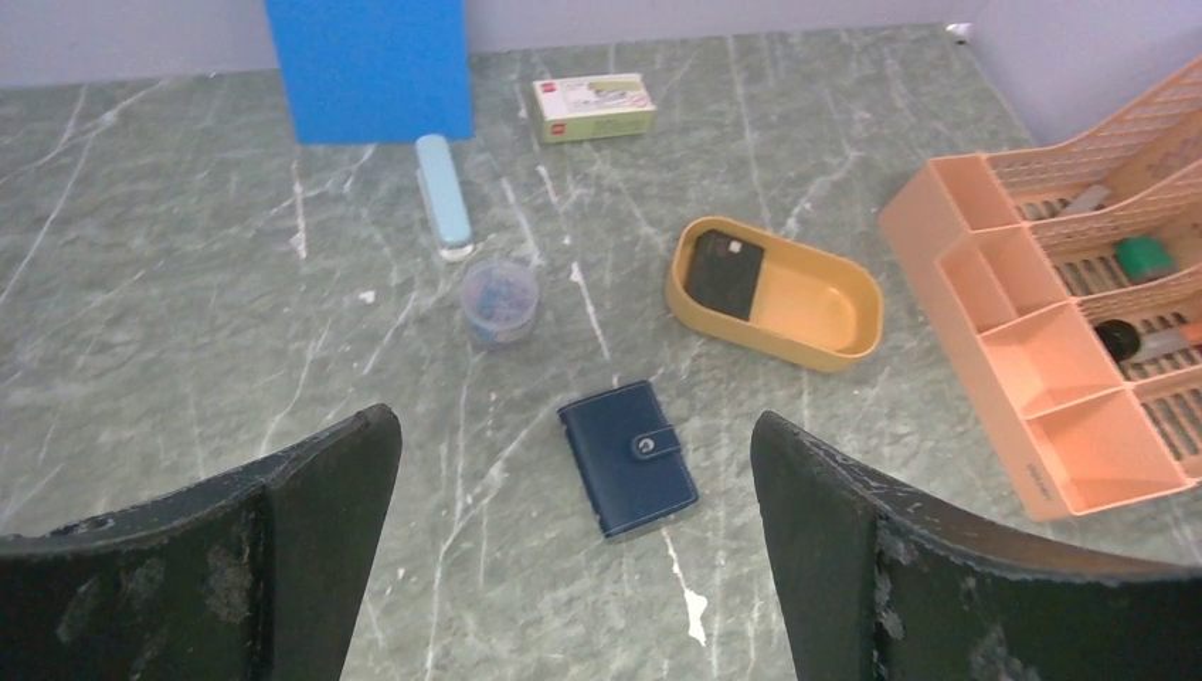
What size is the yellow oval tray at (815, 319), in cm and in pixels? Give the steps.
Actual size ≈ 19.4 cm
Edges: (672, 261), (880, 330)
Size in pixels = √((880 - 672)² + (330 - 261)²) = 219 px
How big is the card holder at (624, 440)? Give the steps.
Actual size ≈ 10.5 cm
Edges: (606, 391), (653, 521)
Size in pixels = √((653 - 606)² + (521 - 391)²) = 138 px
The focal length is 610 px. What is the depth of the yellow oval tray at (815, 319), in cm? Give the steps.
Distance from the camera = focal length × actual size / size in pixels = 610 × 19.4 / 219 = 54.0 cm
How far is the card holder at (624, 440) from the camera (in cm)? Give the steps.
Distance from the camera = focal length × actual size / size in pixels = 610 × 10.5 / 138 = 46.4 cm
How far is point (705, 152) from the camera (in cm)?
64.3
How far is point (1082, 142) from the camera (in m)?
0.611
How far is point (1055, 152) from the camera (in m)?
0.613
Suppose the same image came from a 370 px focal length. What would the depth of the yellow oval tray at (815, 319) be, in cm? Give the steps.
Distance from the camera = focal length × actual size / size in pixels = 370 × 19.4 / 219 = 32.8 cm
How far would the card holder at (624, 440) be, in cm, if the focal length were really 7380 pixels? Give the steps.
Distance from the camera = focal length × actual size / size in pixels = 7380 × 10.5 / 138 = 561.5 cm
